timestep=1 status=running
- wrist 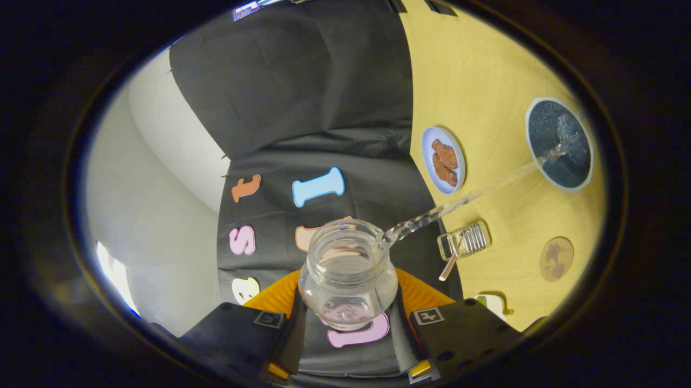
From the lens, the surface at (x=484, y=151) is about 271 mm away.
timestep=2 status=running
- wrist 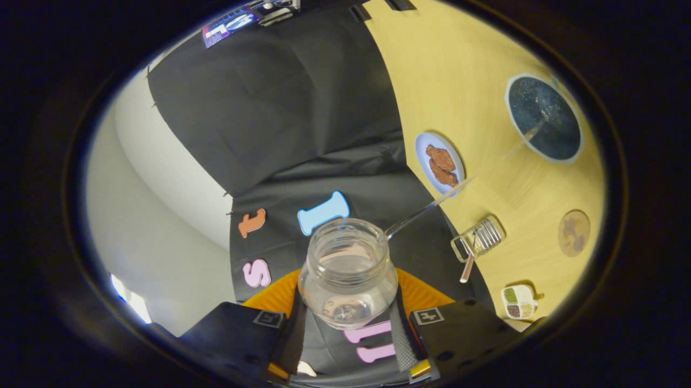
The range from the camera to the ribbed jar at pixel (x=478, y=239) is 299 mm.
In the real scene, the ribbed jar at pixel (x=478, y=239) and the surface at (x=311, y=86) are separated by 1165 mm, point to point.
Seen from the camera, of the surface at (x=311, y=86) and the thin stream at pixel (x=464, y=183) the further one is the surface at (x=311, y=86).
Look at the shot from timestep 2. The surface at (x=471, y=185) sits 364 mm from the camera.
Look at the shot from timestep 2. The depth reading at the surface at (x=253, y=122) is 1048 mm.
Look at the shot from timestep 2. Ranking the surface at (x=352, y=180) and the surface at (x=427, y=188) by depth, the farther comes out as the surface at (x=352, y=180).
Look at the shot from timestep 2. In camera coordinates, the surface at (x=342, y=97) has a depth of 856 mm.
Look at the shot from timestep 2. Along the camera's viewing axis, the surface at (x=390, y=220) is 765 mm out.
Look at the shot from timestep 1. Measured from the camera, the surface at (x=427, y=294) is 90 mm away.
